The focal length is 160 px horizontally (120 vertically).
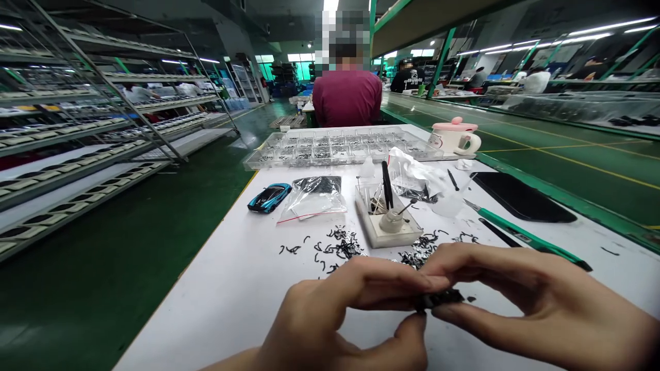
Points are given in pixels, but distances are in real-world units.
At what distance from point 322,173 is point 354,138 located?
28.2 centimetres

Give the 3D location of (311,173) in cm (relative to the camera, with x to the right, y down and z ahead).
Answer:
(-6.5, -3.9, 41.5)

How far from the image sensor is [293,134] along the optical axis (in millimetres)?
639

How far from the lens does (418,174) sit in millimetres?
303

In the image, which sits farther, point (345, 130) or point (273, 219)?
point (345, 130)

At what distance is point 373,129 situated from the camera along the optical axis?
0.632 metres

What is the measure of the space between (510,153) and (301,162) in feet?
2.054

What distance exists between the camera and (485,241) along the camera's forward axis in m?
0.237

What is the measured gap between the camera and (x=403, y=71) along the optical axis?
7.618 feet

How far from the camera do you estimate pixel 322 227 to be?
26.1 centimetres

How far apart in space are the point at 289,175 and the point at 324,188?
12.3cm

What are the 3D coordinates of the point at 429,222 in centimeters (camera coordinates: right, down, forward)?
(15.1, 8.0, 26.8)

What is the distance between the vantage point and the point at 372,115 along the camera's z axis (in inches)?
40.40

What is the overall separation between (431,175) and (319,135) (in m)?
0.468

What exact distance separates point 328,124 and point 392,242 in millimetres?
1063

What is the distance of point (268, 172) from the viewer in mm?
424

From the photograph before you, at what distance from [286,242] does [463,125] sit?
55.4 centimetres

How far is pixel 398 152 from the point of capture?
0.314 metres

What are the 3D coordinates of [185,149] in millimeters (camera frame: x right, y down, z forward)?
(-1813, -565, 1961)
